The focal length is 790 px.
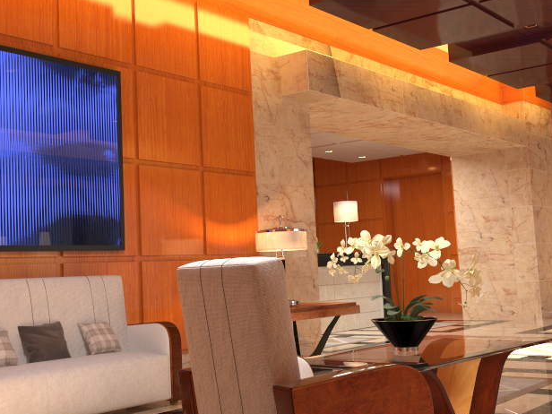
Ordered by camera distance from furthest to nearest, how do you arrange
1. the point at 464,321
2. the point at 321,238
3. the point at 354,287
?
the point at 321,238, the point at 464,321, the point at 354,287

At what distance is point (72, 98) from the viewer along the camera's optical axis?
5.94 meters

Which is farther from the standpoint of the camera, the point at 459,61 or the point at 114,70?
the point at 459,61

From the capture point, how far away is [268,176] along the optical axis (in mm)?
8010

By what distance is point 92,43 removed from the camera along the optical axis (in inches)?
245

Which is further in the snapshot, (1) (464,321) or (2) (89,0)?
(1) (464,321)

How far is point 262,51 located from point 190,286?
18.5 feet

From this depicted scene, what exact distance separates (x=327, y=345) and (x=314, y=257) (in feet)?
5.48

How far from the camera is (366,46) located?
9.83m

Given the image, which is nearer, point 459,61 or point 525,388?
point 525,388

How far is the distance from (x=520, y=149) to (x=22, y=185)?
9503 mm

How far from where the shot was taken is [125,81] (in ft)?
21.2

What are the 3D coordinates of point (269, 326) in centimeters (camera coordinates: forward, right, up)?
(246, -2, -37)

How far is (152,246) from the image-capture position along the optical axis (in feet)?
21.5

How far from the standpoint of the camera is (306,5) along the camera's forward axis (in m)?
8.82

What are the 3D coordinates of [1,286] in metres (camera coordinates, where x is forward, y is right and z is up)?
(5.09, -1.79, -0.52)

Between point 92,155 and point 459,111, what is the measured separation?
6.38 m

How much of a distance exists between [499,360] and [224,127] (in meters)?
3.91

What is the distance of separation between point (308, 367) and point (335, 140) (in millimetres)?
9626

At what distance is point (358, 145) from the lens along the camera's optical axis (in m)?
13.3

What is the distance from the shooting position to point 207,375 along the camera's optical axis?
278cm

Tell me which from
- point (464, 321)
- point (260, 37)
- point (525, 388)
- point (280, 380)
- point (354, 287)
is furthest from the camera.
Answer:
point (464, 321)

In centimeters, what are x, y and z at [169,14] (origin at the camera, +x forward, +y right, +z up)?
(697, -94, 171)
